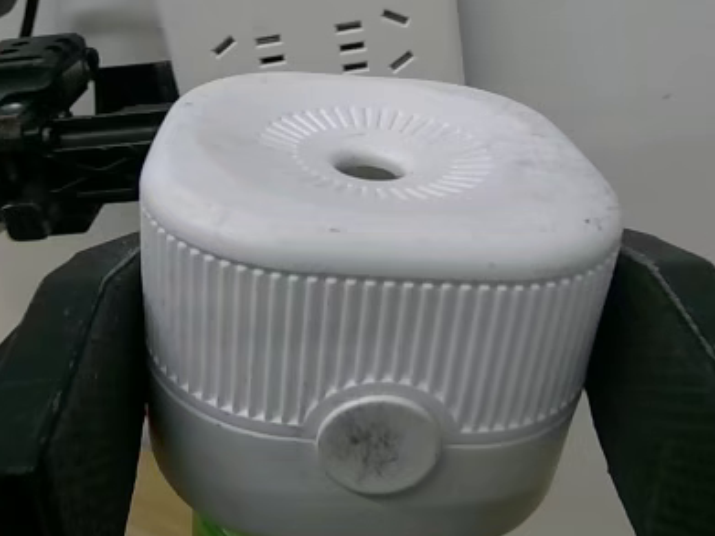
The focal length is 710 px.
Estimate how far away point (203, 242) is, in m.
0.07
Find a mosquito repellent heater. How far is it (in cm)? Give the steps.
Location: (370, 209)
Opposite edges: (147, 343), (593, 343)
Size in pixels = 593 - 147 = 446 px
Real size ≈ 5.0 cm
Distance from the camera = focal length * real size / size in pixels = 710 * 5.0 / 446 = 8.0 cm
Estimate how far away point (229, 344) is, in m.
0.07
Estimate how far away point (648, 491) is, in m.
0.08
